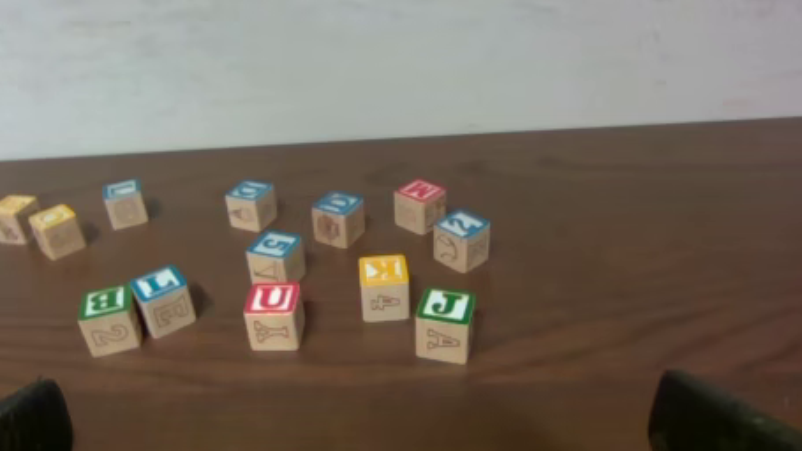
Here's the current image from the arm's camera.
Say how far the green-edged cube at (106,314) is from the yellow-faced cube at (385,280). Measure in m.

around 0.17 m

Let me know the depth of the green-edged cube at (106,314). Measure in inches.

around 14 in

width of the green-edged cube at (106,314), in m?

around 0.03 m

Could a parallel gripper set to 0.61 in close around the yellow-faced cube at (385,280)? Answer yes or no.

no

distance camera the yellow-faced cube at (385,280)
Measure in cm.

around 35 cm

